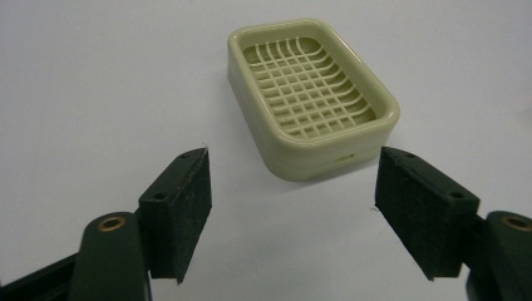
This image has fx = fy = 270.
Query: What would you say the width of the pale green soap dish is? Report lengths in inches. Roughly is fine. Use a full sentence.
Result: The estimated width of the pale green soap dish is 4 in.
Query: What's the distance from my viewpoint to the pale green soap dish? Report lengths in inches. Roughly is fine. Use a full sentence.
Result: Seen from the camera, the pale green soap dish lies at a depth of 7 in.
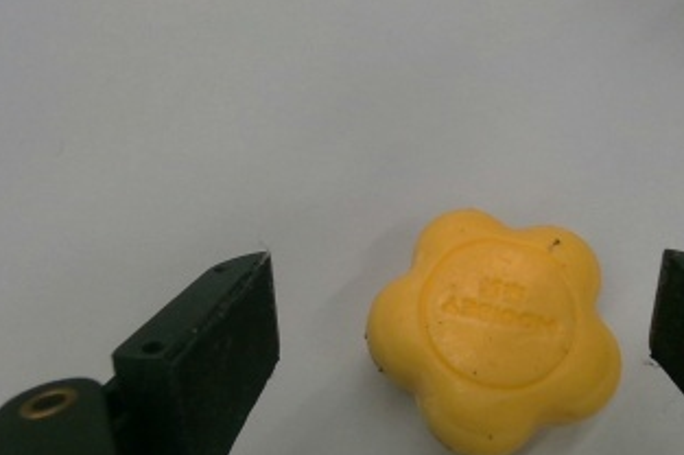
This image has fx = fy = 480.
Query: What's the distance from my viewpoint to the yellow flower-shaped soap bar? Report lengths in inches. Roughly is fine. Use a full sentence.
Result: Seen from the camera, the yellow flower-shaped soap bar lies at a depth of 4 in.
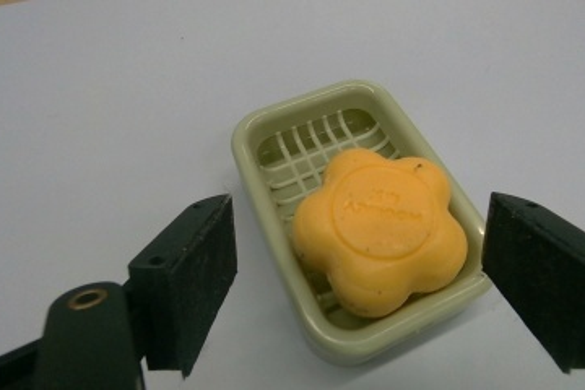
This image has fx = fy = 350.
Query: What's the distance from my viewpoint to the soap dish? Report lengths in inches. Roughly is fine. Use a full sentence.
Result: Seen from the camera, the soap dish lies at a depth of 7 in.
